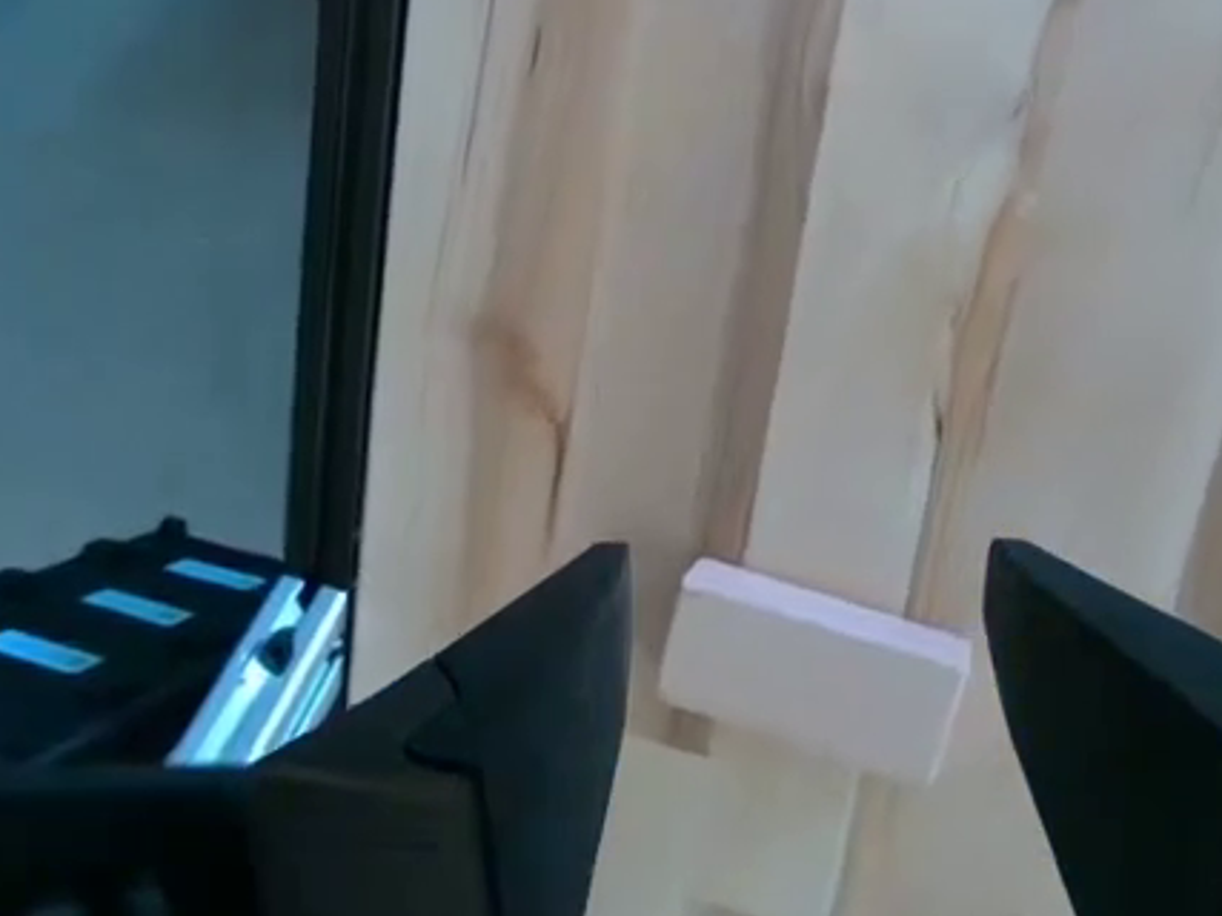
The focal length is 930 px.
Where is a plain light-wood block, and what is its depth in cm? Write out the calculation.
Position in the image: (791, 662)
Edge pixels: (672, 630), (954, 715)
Size in the image = sqrt((954 - 672)**2 + (715 - 630)**2) = 295 px
Real size ~ 6.0 cm
Distance = focal length * real size / size in the image = 930 * 6.0 / 295 = 18.9 cm
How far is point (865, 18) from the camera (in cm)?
18.2
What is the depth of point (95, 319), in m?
1.248
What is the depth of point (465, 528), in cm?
22.2
